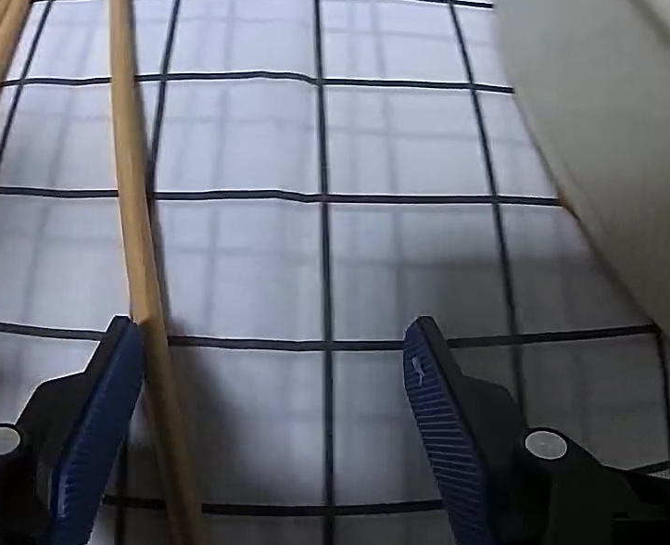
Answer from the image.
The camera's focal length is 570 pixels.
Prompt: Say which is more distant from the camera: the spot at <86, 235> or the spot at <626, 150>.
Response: the spot at <86, 235>

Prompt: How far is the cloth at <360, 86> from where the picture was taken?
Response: approx. 16.4cm

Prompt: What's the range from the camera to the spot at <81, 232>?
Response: approx. 13.9cm

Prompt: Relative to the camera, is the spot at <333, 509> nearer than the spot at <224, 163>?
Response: yes

